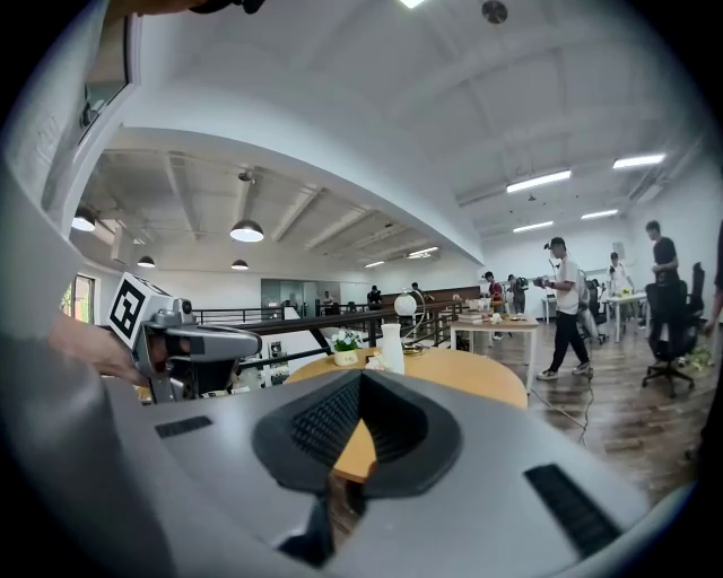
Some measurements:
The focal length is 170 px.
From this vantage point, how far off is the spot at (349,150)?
1.34 metres
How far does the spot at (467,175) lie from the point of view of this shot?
2.72 metres
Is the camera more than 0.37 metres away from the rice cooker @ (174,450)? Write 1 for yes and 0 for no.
Not in the image
